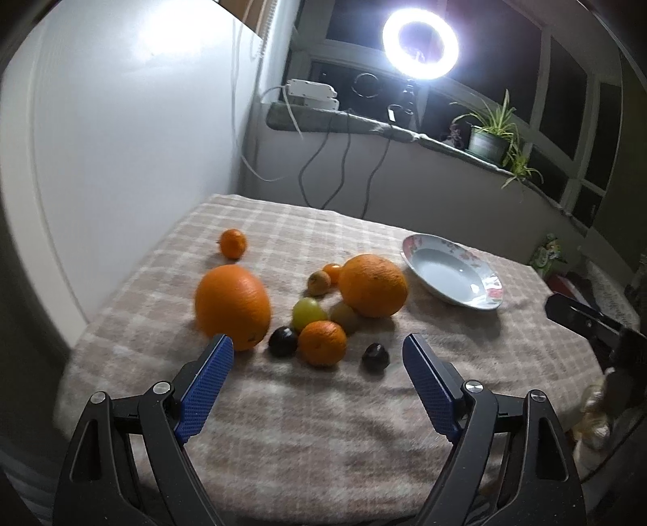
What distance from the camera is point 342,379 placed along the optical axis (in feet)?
0.63

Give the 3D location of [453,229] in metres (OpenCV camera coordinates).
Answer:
(0.461, -0.135, 0.760)

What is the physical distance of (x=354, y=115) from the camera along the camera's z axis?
593mm

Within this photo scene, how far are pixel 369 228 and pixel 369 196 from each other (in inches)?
11.96

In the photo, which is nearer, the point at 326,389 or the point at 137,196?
the point at 326,389

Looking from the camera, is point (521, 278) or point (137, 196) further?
point (521, 278)

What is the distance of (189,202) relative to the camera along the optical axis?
40.2cm

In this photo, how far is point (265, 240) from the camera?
1.147ft

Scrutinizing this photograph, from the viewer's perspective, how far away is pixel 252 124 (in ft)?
1.99

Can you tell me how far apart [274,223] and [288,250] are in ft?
0.26

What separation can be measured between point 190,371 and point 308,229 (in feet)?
1.10

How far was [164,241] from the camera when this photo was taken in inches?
12.13

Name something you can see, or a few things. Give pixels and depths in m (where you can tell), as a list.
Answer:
- big orange (233, 306): 0.173 m
- ring light (421, 41)
- table (324, 437): 0.150 m
- dark plum (283, 342): 0.200 m
- mandarin (322, 343): 0.191 m
- green fruit (308, 312): 0.221 m

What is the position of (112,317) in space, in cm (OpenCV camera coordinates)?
(-21.1, 4.9, 18.4)

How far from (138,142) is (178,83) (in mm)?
117

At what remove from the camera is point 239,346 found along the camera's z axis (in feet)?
0.59

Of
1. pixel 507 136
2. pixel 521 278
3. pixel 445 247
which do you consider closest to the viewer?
pixel 445 247

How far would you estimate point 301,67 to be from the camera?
103.4 cm
